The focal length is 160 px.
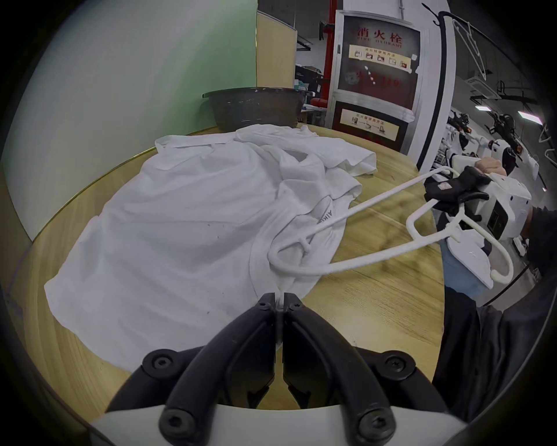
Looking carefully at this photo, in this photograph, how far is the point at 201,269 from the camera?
0.135 meters

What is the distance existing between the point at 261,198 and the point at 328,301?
0.141m

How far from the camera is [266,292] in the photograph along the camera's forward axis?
0.126m

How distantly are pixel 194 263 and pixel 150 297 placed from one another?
0.176 feet

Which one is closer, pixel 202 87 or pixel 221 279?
pixel 221 279

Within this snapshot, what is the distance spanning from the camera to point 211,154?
0.263m

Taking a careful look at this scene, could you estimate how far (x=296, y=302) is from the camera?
0.091 metres

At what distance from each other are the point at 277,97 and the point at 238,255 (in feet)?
1.432

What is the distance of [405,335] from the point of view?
0.095m

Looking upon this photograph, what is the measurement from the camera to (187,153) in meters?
0.289

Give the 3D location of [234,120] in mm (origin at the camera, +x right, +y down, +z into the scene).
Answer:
(-132, -309, 425)

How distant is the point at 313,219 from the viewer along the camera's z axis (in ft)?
0.600

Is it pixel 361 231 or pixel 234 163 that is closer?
pixel 361 231

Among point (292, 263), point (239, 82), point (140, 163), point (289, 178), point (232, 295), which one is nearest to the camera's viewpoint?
point (232, 295)

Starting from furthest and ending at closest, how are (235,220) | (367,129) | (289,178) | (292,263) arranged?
1. (367,129)
2. (289,178)
3. (235,220)
4. (292,263)

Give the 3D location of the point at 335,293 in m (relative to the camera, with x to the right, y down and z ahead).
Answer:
(0.049, 0.060, 0.130)

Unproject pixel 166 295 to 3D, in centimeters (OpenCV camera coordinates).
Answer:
(-9.6, 6.1, 11.1)

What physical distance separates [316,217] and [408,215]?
0.167 meters

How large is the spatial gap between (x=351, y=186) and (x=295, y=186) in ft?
0.271

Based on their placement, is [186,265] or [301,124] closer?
[186,265]

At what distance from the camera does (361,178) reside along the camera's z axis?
11.28 inches

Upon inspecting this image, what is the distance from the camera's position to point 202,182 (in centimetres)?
22.5

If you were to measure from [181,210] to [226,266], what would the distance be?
0.100 m
